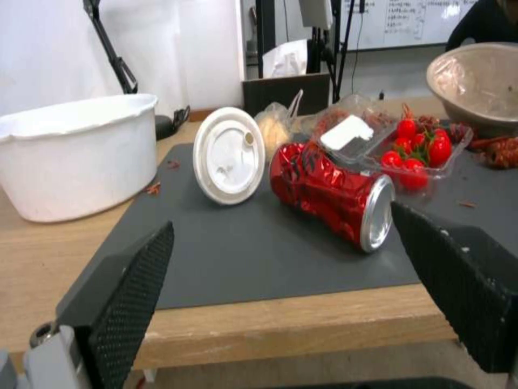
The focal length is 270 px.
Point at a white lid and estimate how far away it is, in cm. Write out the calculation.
Pixel: (229, 153)
Edges: (193, 156), (264, 156)
Span in pixels = 264 - 193 = 71 px
True span: about 8.7 cm
Distance = focal length * true span / span in pixels = 270 * 8.7 / 71 = 33.1 cm
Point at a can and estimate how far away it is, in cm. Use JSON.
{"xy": [351, 200], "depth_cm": 22.9}
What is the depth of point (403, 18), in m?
2.45
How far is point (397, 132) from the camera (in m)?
0.41
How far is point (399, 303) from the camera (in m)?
0.20
